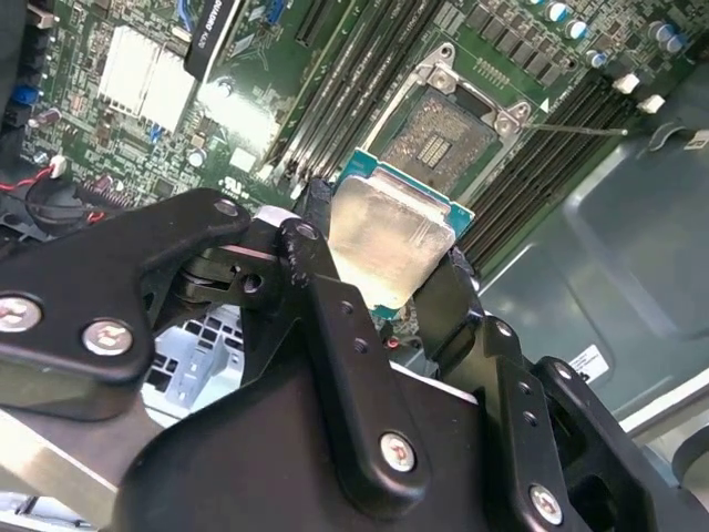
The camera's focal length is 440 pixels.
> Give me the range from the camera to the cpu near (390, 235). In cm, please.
14.2 cm
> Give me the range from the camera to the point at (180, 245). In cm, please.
8.5 cm
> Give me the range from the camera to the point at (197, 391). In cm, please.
29.0 cm
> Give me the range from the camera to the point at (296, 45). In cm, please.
23.3 cm
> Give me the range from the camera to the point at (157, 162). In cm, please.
27.2 cm
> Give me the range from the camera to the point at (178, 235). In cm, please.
8.7 cm
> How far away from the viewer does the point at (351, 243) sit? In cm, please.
14.2 cm
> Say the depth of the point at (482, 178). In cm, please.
27.2 cm
